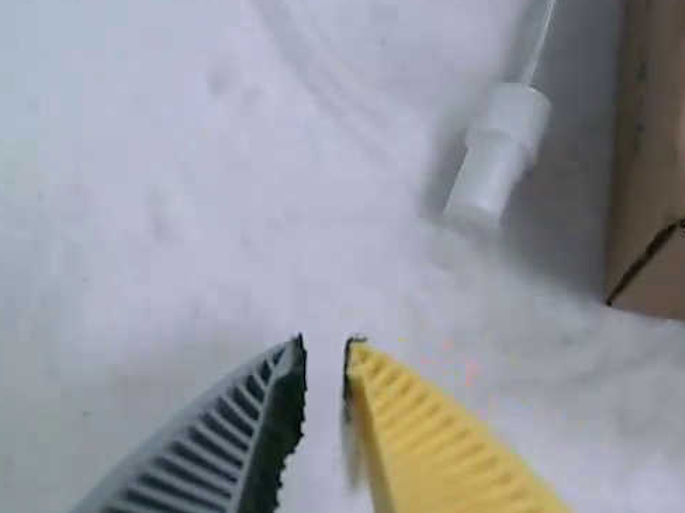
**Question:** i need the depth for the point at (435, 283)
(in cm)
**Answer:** 18.9 centimetres.

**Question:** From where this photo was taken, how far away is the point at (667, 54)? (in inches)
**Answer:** The depth is 6.3 inches.

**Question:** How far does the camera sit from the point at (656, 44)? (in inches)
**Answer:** 6.8 inches, roughly.

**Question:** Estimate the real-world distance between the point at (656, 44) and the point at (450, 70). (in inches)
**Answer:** About 2.7 inches.

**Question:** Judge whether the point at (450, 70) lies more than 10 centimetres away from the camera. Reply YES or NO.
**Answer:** YES.

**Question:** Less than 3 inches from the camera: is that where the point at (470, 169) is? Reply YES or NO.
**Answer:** NO.

